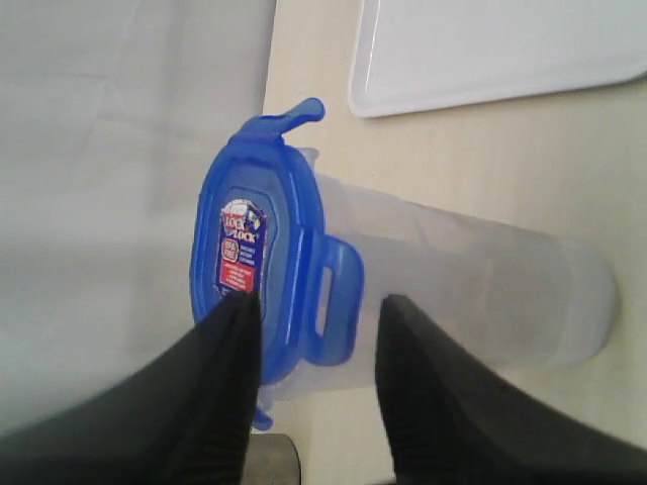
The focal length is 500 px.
> Pixel (602, 210) is how far from the camera, in millimetres? Return JSON.
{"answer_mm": 242}
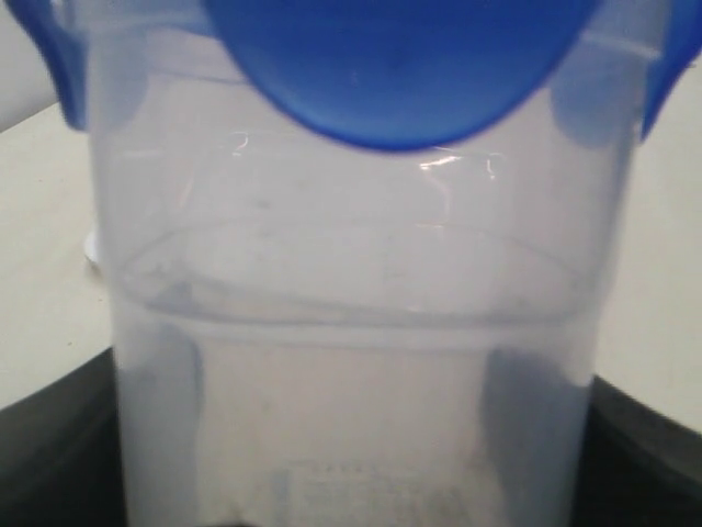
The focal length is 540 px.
> Pixel (700, 146) is how far from the camera, in millimetres? Return JSON.
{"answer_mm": 413}
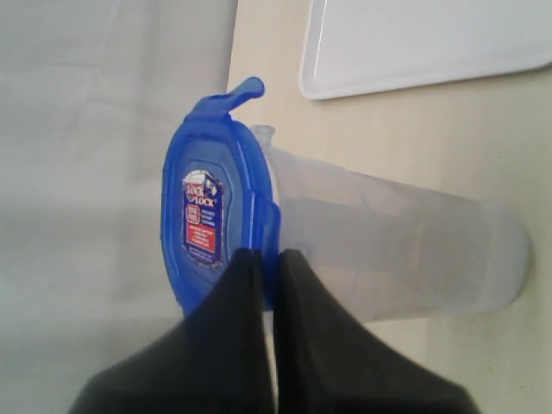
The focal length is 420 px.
> Pixel (166, 83) is how far from the camera, in millimetres? Return JSON.
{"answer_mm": 570}
